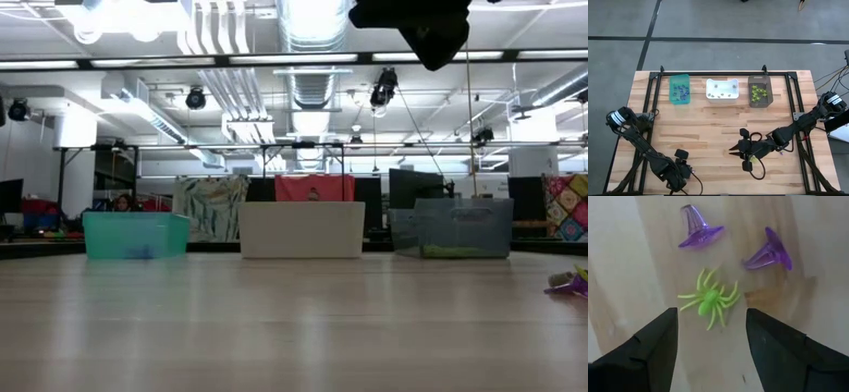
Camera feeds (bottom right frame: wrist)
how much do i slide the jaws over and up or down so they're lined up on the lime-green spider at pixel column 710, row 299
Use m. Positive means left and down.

(0.001, -0.004)

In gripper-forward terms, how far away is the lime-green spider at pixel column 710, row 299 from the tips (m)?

0.014

